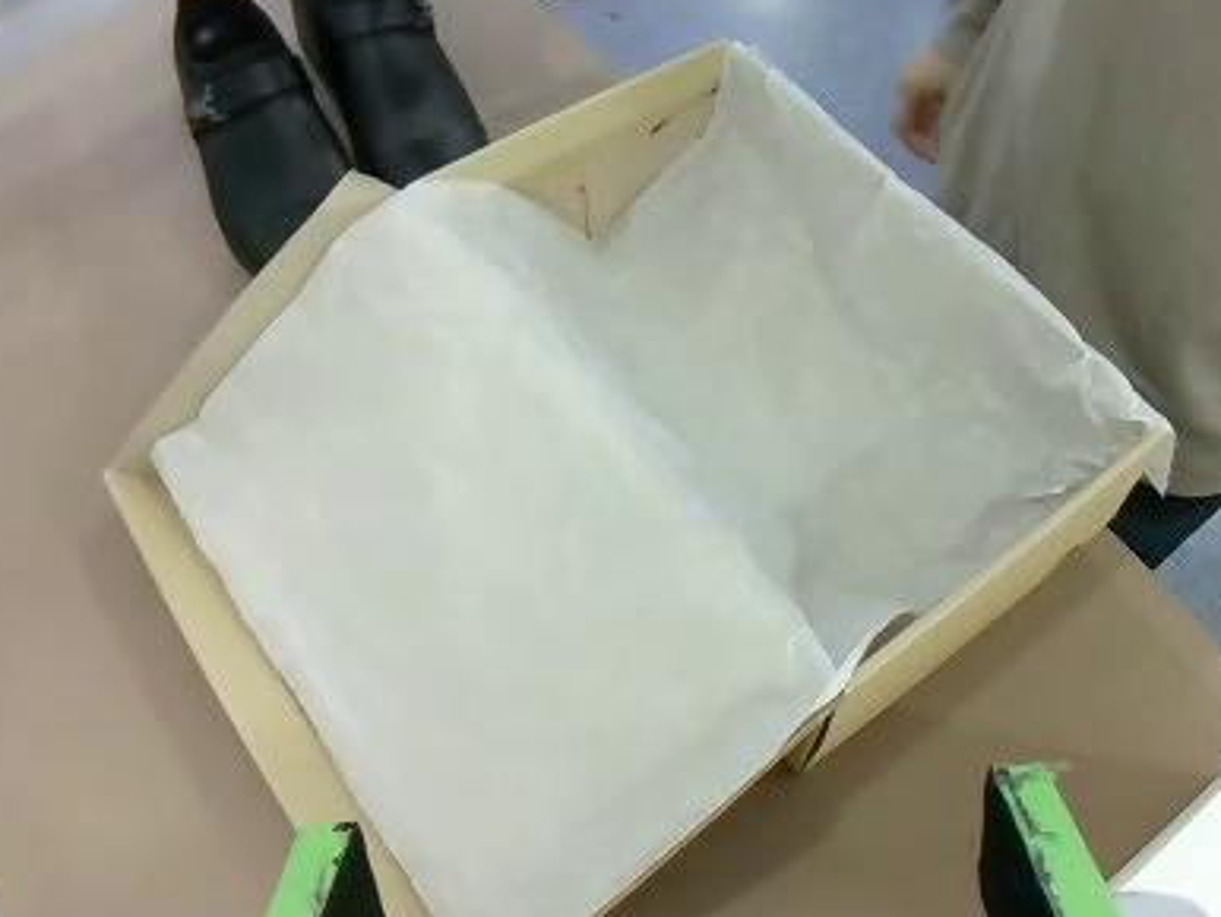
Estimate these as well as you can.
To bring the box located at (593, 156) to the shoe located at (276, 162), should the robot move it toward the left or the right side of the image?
Left.
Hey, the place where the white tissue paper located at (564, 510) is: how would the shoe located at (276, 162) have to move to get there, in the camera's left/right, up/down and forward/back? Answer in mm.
Right by 198 mm, down by 198 mm, back by 172 mm.
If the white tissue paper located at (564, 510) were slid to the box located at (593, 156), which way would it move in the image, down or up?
Up.
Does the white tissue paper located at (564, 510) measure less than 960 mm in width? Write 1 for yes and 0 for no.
1
